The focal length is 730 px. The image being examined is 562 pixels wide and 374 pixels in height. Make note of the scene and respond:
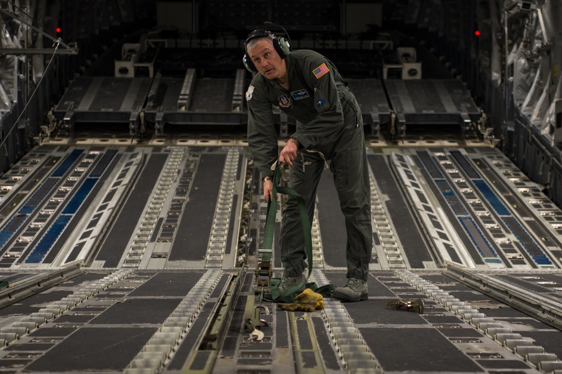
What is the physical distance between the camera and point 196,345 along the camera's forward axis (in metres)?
2.74

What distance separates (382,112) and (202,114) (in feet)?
9.59

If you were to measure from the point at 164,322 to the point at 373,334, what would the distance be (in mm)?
930

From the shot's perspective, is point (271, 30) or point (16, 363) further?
point (271, 30)

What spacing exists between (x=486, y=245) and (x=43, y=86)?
777 cm

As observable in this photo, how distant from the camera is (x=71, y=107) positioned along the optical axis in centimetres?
1191

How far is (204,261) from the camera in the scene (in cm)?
718

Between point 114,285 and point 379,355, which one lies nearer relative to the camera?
point 379,355

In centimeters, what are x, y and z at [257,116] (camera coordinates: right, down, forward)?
(-13, -40, 412)

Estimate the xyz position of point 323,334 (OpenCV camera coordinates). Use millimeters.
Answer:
(178, 619, 3048)

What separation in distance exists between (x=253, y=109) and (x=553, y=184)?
6.23 meters

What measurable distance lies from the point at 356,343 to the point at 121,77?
11367 mm

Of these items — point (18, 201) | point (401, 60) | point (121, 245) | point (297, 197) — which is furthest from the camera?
point (401, 60)

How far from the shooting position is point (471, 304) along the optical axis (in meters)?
4.20

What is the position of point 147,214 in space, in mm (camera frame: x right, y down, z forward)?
(-1550, 315, 8473)

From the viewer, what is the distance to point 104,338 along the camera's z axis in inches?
117

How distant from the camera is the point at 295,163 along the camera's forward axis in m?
4.12

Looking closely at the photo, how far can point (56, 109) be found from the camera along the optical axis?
1189 cm

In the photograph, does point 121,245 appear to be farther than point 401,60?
No

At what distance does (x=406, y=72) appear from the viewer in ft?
45.4

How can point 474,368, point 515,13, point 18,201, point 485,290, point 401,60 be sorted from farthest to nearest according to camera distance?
1. point 401,60
2. point 515,13
3. point 18,201
4. point 485,290
5. point 474,368

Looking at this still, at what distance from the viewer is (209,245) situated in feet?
24.9

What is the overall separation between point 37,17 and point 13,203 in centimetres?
429
